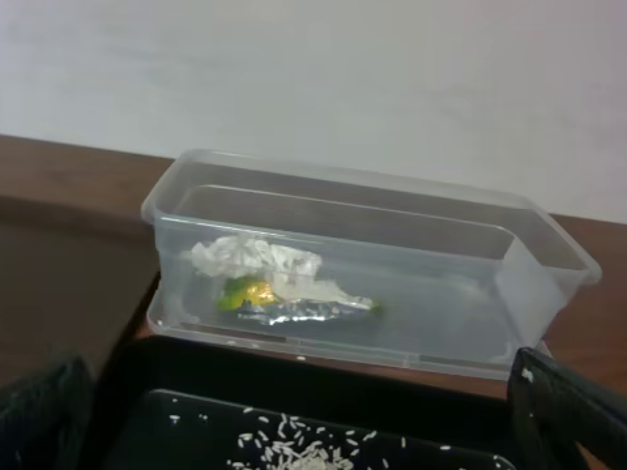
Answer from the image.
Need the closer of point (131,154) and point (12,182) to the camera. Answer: Point (12,182)
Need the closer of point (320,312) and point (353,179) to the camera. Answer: Point (320,312)
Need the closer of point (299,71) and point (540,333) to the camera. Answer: Point (540,333)
